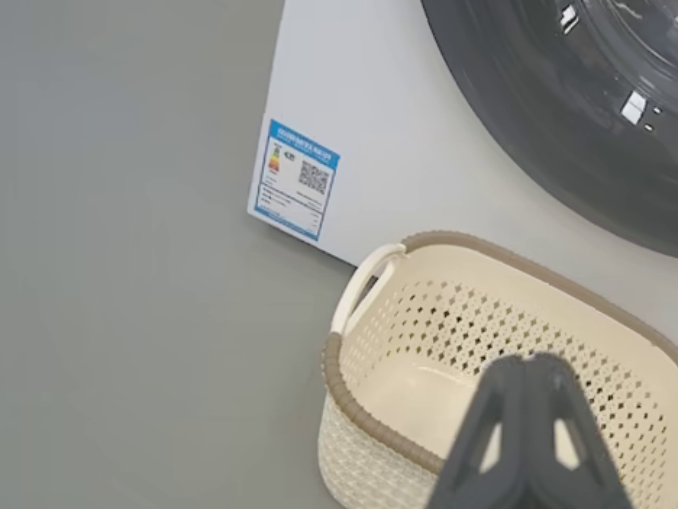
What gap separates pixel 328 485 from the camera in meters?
0.511

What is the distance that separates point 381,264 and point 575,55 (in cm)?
20.3

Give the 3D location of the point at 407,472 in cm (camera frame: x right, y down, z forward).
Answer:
(4.1, 13.1, 42.9)

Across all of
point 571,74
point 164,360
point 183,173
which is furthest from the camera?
point 183,173

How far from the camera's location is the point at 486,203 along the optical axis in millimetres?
569

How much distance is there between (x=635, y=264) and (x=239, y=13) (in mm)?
638

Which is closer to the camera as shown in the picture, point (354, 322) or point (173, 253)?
point (354, 322)

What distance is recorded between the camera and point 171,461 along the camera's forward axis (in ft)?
1.764

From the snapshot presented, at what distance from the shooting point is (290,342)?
2.067 ft

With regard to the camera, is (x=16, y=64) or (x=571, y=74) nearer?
(x=571, y=74)

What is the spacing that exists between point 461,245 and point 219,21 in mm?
521

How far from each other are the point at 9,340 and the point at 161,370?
0.336ft

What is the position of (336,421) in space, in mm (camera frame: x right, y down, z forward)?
(1, 105, 460)

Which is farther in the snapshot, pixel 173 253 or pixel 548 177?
pixel 173 253

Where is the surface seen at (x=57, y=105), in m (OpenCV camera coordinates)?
(-0.260, -0.143, 0.777)

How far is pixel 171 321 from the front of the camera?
0.625m

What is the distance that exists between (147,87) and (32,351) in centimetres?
34.9

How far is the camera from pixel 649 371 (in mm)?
544

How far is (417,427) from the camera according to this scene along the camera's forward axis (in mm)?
592

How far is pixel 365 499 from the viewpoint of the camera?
47.5cm

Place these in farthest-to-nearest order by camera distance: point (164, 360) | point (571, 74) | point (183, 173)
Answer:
point (183, 173) > point (164, 360) > point (571, 74)

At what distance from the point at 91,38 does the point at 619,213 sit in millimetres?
628

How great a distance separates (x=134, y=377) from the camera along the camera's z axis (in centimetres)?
58.1
